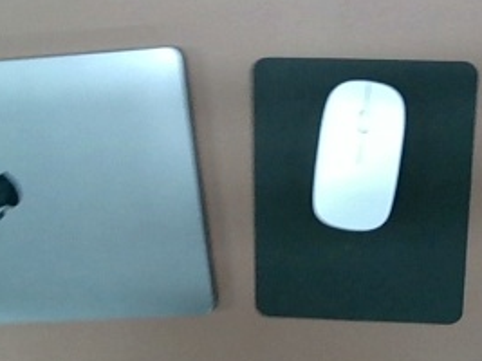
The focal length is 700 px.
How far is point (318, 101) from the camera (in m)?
0.51
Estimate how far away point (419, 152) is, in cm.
51.7
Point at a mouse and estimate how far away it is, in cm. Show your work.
Location: (361, 121)
Edges: (349, 229), (368, 80)
Apparent size = √((368 − 349)² + (229 − 80)²) = 150 px
Actual size ≈ 11.4 cm
Distance from the camera = focal length × actual size / apparent size = 700 × 11.4 / 150 = 53.2 cm
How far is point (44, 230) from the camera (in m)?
0.54
